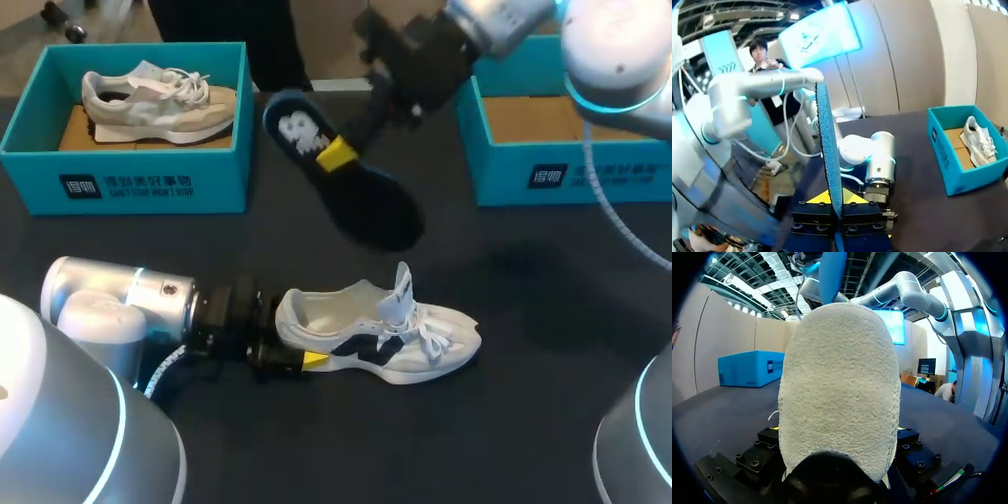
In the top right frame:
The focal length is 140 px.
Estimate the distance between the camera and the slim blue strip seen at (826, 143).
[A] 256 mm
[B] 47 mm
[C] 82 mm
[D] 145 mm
C
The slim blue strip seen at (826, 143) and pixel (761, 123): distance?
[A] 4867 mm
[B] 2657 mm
B
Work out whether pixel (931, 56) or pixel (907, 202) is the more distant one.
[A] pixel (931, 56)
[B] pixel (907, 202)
A
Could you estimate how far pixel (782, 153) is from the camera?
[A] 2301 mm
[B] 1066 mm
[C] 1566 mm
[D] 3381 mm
A
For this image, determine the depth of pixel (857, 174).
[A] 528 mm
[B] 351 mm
A
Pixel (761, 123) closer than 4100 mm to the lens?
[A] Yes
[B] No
A
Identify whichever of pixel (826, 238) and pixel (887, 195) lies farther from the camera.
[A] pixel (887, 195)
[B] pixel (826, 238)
A
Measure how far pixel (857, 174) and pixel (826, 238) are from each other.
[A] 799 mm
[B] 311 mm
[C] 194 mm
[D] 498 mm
D
